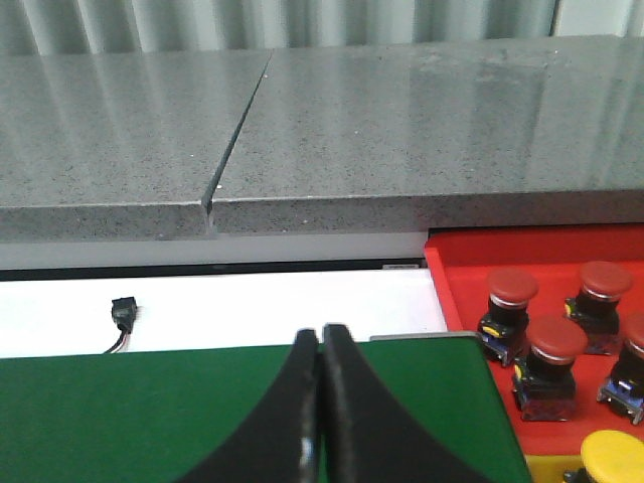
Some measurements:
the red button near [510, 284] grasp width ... 3.5 cm
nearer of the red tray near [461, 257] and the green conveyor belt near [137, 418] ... the green conveyor belt
